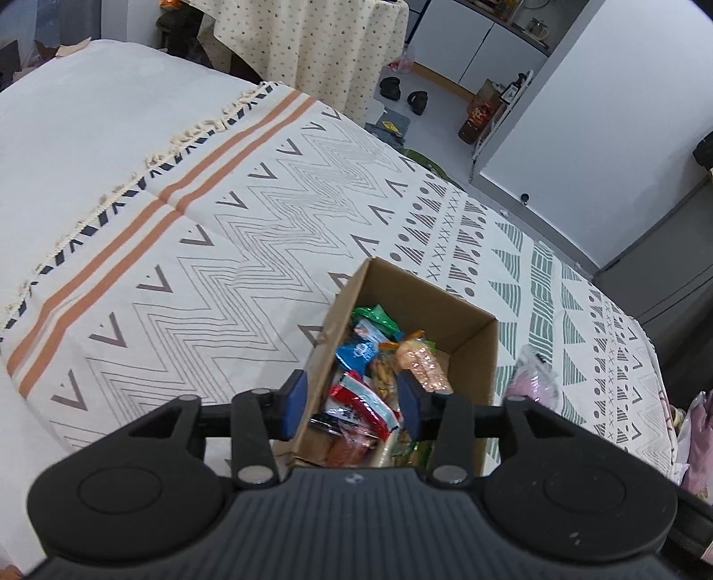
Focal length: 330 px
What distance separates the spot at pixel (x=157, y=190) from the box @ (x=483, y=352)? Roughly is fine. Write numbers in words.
Four hundred sixty-three millimetres
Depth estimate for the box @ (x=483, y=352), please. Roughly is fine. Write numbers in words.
Three hundred twenty-two millimetres
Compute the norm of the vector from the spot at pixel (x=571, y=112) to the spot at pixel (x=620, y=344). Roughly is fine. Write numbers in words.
One thousand sixty-seven millimetres
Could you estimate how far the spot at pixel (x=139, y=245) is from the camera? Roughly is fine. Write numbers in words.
Three hundred forty-nine millimetres
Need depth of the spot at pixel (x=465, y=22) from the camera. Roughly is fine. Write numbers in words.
One thousand six hundred eighty-three millimetres
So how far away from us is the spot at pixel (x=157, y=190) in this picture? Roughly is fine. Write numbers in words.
Three hundred ninety-one millimetres
